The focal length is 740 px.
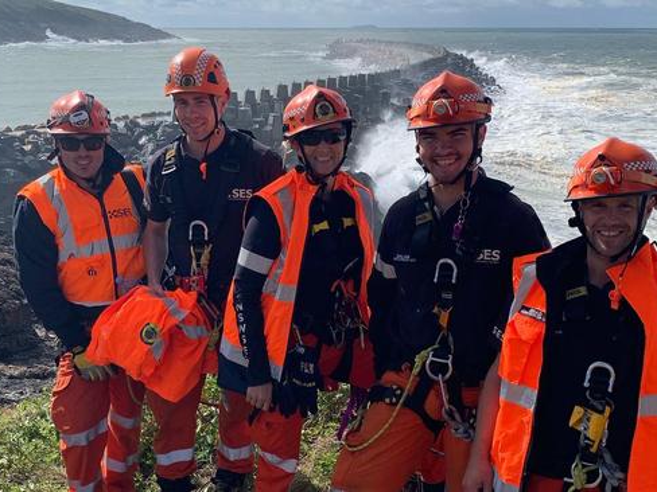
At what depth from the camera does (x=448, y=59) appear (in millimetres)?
57975

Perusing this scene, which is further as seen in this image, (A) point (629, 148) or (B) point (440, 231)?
(B) point (440, 231)

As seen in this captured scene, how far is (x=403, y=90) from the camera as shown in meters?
37.7

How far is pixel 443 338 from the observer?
12.9 feet

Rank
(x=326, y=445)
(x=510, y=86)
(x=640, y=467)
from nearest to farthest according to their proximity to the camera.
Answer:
(x=640, y=467) → (x=326, y=445) → (x=510, y=86)

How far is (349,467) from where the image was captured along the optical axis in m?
4.02

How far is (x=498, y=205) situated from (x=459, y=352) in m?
0.79

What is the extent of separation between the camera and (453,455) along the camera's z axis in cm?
392

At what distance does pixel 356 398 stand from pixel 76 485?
1.88 m

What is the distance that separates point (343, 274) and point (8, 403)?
15.8ft

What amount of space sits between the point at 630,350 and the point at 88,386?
3.17 metres

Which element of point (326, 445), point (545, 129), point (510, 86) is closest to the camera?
point (326, 445)

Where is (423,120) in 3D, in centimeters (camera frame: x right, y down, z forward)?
(49, -65, 389)

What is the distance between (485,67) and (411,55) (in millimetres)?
11678

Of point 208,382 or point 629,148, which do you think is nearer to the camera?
point 629,148

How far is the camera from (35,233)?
15.0 feet

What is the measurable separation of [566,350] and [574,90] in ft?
168

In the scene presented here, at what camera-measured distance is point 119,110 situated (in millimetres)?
32063

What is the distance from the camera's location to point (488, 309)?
3.86m

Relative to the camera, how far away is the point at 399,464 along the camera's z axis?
3.98m

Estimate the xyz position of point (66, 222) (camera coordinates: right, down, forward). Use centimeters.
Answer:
(-166, -15, 463)

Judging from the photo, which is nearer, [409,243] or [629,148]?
[629,148]

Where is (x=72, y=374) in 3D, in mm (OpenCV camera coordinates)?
(-1632, 819, 4659)
